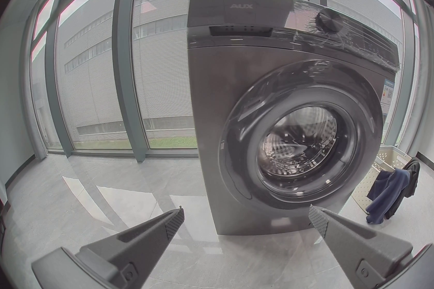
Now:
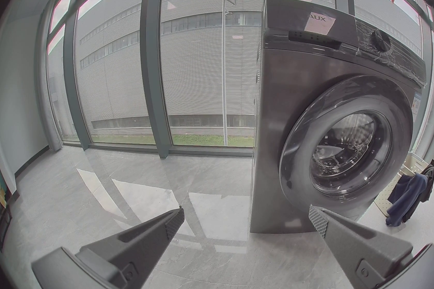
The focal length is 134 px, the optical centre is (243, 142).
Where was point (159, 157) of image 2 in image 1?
[137, 162]
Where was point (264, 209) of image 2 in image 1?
[223, 210]
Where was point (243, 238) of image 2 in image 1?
[211, 239]
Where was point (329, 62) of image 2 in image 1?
[264, 52]
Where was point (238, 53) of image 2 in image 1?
hidden
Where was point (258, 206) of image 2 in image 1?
[216, 208]
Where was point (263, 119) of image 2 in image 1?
[198, 119]
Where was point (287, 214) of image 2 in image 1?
[249, 216]
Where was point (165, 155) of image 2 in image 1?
[141, 159]
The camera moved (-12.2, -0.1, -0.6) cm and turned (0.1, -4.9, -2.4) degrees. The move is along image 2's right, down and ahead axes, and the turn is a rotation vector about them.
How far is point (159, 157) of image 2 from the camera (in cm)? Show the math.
Match in image 1: (137, 162)
Lens distortion: too large to triangulate
Estimated depth: about 112.9 cm
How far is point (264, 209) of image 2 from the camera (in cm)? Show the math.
Match in image 1: (223, 210)
Lens distortion: too large to triangulate
Estimated depth: about 45.8 cm
